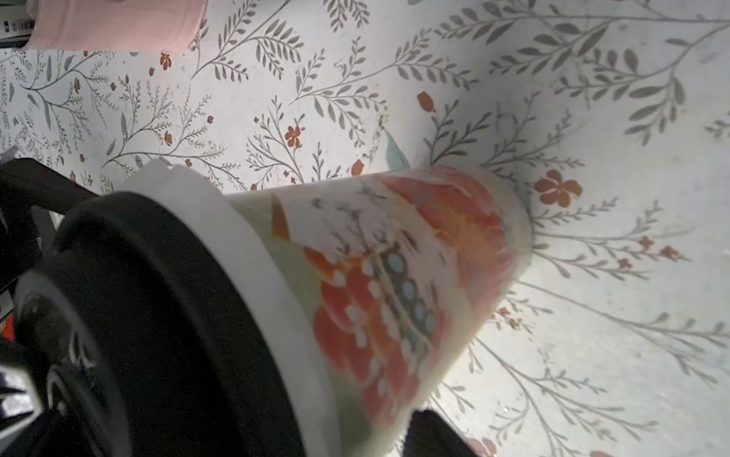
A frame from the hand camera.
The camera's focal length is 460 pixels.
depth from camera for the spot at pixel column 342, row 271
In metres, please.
Depth: 0.102 metres.
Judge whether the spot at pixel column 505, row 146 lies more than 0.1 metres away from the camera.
yes
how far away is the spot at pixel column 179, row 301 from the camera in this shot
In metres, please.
About 0.074 metres from the camera.
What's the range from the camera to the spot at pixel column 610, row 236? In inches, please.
Depth: 8.2 inches.
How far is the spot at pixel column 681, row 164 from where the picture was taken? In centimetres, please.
Looks like 19.2 centimetres.
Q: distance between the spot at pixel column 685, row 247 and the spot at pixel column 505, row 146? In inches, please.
Just about 2.6 inches.
